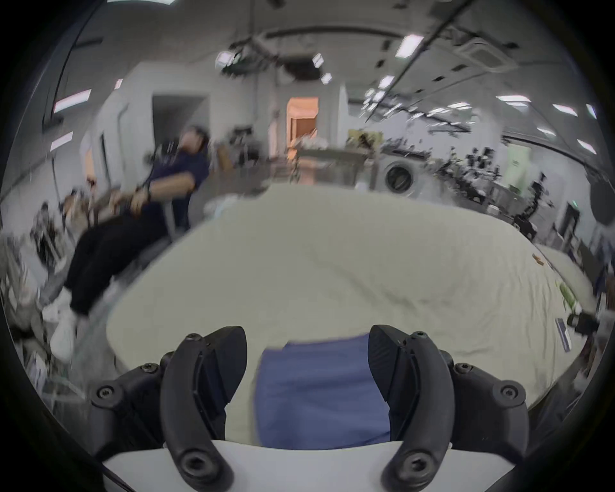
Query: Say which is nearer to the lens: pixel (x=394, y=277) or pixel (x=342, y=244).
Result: pixel (x=394, y=277)
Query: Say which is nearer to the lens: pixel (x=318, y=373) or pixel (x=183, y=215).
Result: pixel (x=318, y=373)
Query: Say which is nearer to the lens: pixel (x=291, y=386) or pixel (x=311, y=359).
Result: pixel (x=291, y=386)
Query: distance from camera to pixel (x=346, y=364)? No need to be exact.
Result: 0.25 m
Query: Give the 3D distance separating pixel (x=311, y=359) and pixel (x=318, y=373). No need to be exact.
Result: 0.03 m
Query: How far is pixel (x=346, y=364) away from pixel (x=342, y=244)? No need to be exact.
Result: 0.35 m
